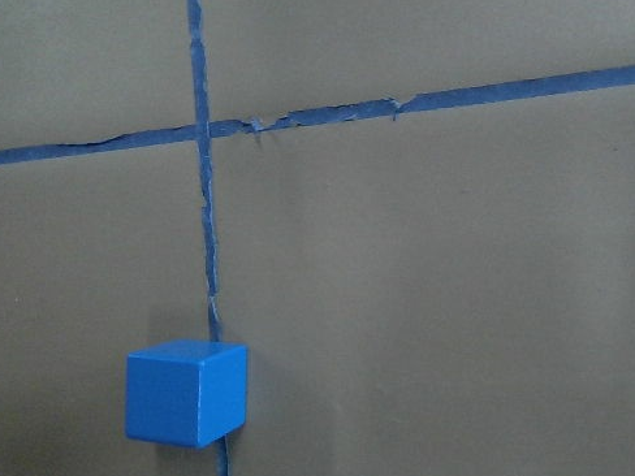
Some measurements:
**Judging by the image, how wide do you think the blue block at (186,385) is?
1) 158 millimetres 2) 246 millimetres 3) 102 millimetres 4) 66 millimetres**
4) 66 millimetres

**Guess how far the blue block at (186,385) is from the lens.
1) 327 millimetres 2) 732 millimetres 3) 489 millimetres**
1) 327 millimetres

